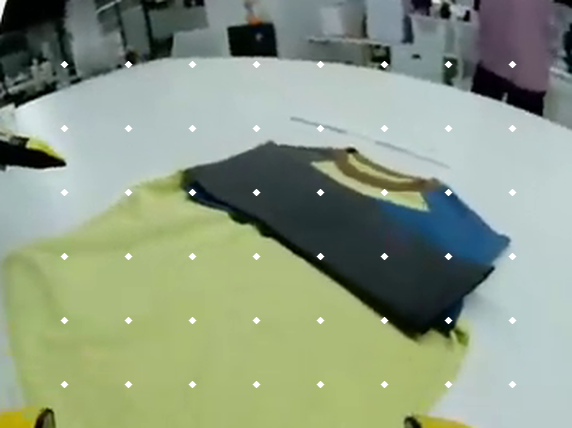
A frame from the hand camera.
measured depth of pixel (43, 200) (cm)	40.2
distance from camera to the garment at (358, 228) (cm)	30.5
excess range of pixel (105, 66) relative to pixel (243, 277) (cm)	425.7
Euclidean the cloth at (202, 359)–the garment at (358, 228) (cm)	17.5
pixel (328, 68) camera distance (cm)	110.3
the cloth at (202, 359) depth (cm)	19.8
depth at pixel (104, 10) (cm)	412.7
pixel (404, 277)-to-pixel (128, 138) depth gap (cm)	33.6
